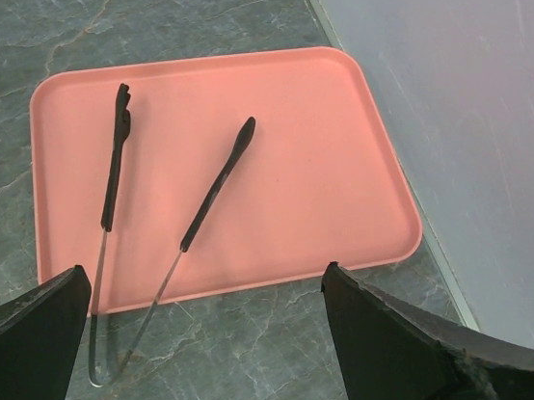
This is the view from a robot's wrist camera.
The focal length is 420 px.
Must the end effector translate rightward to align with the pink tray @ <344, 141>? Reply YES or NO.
YES
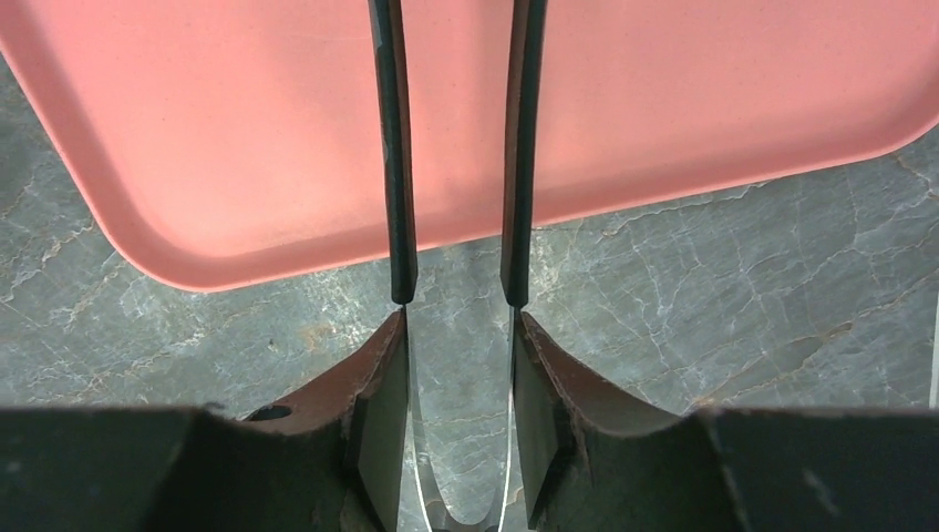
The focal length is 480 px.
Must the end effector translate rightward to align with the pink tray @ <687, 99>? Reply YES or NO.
YES
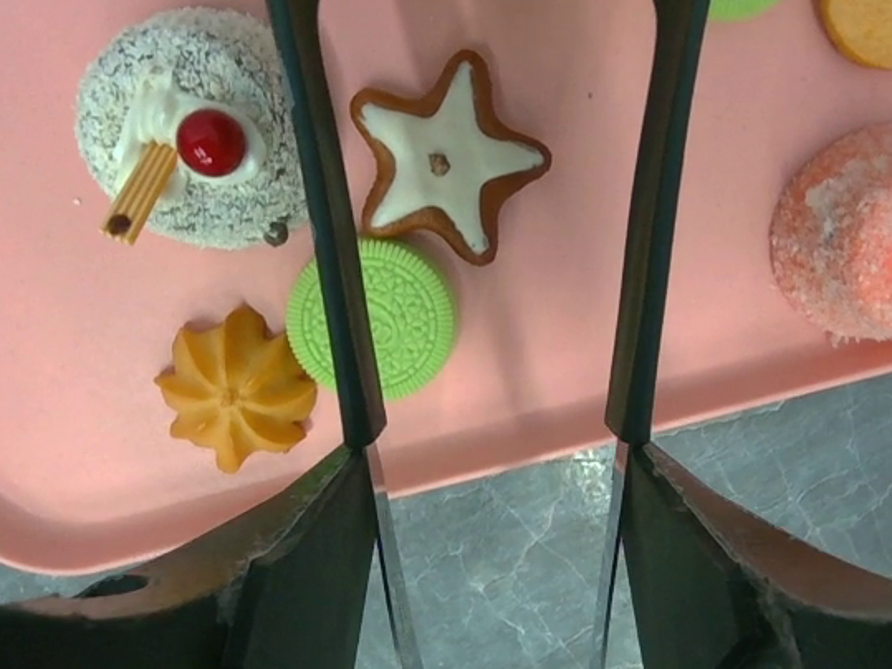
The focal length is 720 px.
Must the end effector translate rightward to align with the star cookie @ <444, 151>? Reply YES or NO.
NO
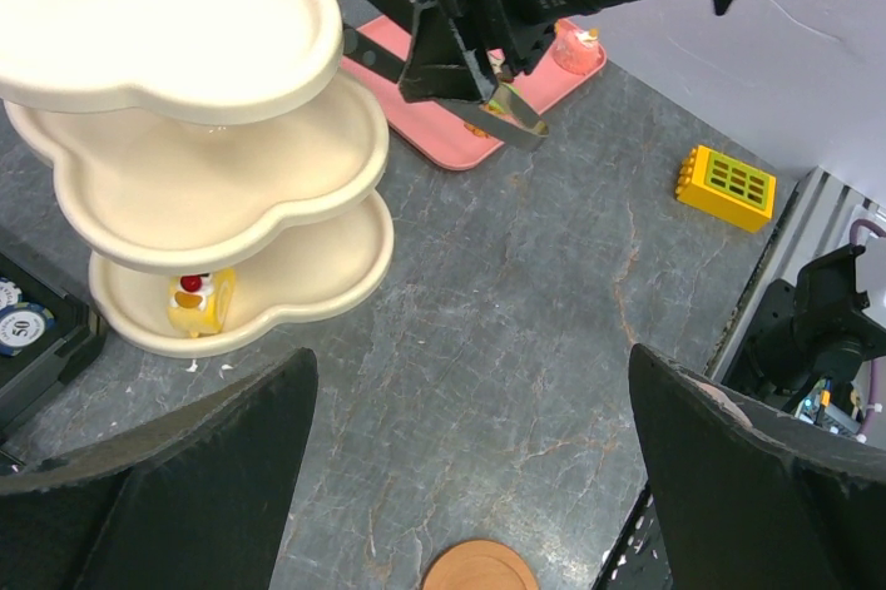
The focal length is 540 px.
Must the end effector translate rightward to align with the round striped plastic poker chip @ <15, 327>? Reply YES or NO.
NO
